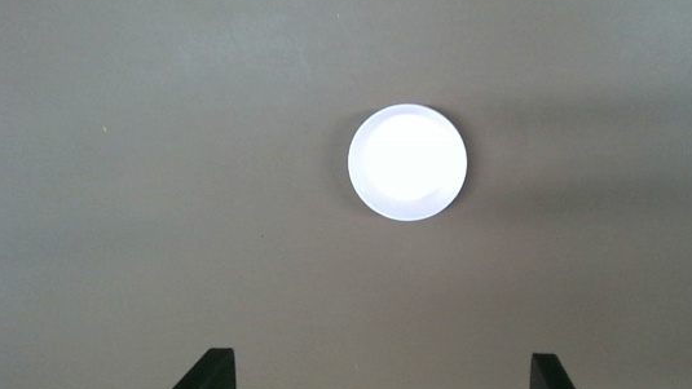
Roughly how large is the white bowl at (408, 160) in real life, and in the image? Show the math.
Physical size: about 12.7 cm
Edges: (347, 162), (467, 162)
Size in the image = 467 - 347 = 120 px
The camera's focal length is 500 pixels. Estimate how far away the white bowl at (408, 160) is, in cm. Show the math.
Depth = focal length * physical size / size in the image = 500 * 12.7 / 120 = 52.9 cm
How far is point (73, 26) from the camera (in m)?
0.522
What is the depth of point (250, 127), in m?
0.541
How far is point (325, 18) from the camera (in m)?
0.516
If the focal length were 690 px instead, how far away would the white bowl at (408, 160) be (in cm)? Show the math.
Depth = focal length * physical size / size in the image = 690 * 12.7 / 120 = 73.0 cm
